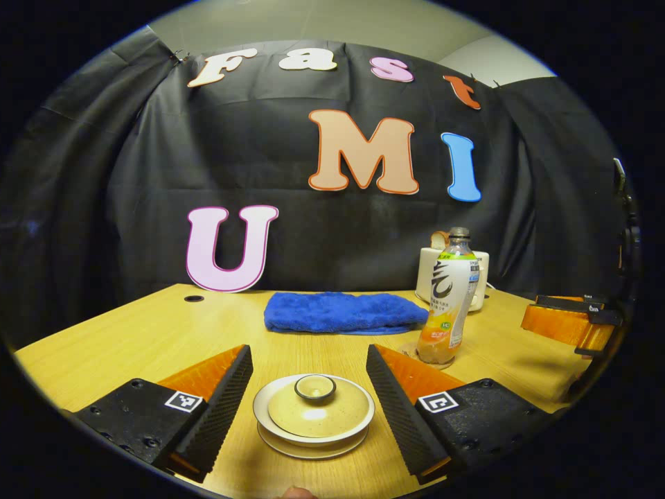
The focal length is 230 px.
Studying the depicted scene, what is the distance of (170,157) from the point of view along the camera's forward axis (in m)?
0.627

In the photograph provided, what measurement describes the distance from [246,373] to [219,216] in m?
0.694

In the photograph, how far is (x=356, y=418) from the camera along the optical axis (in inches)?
4.19

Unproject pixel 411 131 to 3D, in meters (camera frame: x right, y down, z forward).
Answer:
(0.296, -0.485, 0.666)

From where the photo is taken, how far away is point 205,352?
25.7cm

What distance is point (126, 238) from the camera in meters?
0.518

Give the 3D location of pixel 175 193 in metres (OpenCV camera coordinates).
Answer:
(-0.578, -0.242, 0.650)

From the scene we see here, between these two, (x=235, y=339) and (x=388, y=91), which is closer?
(x=235, y=339)

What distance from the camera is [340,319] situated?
0.392m

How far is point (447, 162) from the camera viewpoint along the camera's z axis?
27.71 inches

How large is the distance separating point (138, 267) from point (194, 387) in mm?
769

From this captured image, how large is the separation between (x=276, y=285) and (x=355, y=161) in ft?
1.740

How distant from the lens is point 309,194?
68.4 centimetres

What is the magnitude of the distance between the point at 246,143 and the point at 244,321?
652 mm

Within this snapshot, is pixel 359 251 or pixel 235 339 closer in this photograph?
pixel 235 339

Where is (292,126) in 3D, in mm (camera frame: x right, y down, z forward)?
(-126, -478, 641)

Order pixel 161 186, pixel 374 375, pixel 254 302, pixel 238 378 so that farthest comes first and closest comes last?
pixel 161 186
pixel 254 302
pixel 374 375
pixel 238 378

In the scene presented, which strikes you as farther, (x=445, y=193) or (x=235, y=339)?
(x=445, y=193)

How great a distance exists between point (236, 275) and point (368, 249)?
436 millimetres

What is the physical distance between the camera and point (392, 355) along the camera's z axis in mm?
128

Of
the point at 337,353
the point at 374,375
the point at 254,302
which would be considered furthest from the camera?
the point at 254,302

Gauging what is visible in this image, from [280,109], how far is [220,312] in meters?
0.761

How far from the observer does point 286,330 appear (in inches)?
14.96
